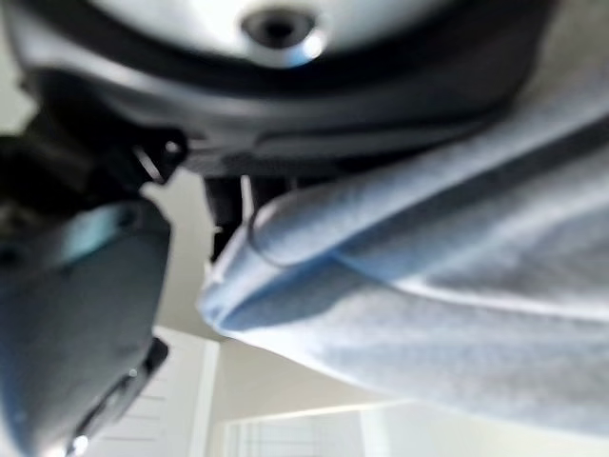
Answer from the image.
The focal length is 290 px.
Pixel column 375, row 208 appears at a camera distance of 7.5 cm.
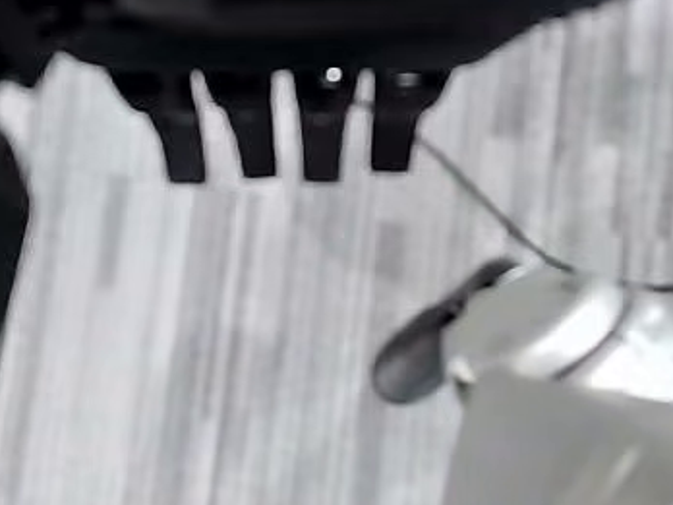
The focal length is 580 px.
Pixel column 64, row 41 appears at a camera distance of 6.6 cm.
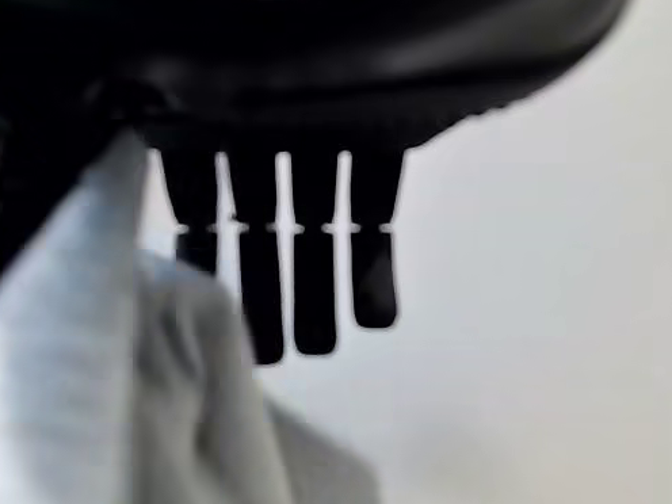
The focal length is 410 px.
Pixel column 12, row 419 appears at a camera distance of 4.7 cm.
